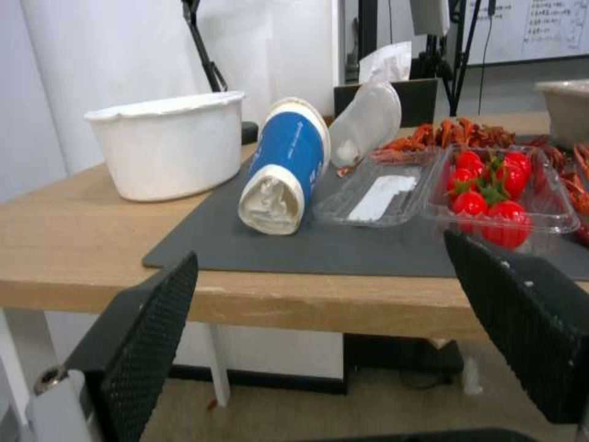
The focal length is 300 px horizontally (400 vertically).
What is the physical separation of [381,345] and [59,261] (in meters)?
1.124

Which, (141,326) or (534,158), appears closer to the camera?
(141,326)

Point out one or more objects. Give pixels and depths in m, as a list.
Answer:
- blue white-lidded cup (283, 165): 0.282 m

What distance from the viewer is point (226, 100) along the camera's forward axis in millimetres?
401

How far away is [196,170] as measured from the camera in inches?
16.11

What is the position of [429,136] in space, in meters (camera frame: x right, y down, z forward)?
(0.210, -0.101, 0.462)

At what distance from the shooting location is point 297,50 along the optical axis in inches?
29.86

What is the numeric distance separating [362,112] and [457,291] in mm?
317

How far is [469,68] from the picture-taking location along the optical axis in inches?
92.71

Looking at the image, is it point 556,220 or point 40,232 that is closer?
point 556,220

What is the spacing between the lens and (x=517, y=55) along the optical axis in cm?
217.5

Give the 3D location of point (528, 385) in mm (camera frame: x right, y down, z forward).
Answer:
(63, 32, 79)

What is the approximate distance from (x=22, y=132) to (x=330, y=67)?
35.17 inches

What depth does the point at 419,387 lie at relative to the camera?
3.614 ft

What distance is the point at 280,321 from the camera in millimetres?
225

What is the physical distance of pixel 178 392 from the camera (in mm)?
1202

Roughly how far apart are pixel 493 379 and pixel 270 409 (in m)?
0.829

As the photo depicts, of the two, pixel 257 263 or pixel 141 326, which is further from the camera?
pixel 257 263
